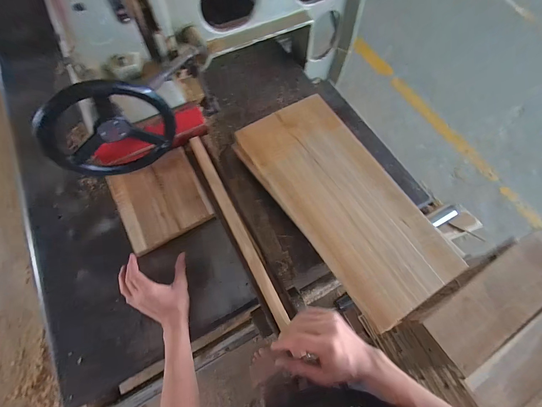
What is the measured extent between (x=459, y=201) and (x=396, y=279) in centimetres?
142.8

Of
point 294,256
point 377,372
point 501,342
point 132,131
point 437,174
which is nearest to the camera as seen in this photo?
point 377,372

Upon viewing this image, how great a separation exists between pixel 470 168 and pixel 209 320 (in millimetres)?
1810

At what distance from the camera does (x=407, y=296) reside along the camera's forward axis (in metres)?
0.495

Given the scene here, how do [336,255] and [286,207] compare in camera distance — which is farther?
[286,207]

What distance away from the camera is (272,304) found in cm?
49.8

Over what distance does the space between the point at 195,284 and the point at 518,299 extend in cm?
89.5

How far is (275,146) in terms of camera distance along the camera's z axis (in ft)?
2.013

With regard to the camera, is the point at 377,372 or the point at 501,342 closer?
the point at 377,372

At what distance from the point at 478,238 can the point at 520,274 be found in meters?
0.721

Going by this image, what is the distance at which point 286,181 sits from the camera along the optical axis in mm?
591

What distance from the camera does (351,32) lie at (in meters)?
0.815

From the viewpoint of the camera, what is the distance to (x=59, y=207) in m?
0.633

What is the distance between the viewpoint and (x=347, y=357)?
370 mm

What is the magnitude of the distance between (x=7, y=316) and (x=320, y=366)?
654 mm

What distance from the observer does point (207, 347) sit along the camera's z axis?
1.788 ft

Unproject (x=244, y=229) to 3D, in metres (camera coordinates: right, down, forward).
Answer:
(-0.056, 0.055, 0.561)

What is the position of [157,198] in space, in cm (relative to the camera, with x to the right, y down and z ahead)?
(-26.8, -1.2, 61.5)

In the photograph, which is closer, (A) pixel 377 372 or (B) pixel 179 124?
(A) pixel 377 372

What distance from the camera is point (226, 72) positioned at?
0.794 m

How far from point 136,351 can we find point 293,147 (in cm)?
54.6

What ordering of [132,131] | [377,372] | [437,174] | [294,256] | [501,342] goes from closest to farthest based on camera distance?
[377,372] → [132,131] → [294,256] → [501,342] → [437,174]

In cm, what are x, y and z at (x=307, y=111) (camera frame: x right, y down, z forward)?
(9.0, -23.0, 65.4)
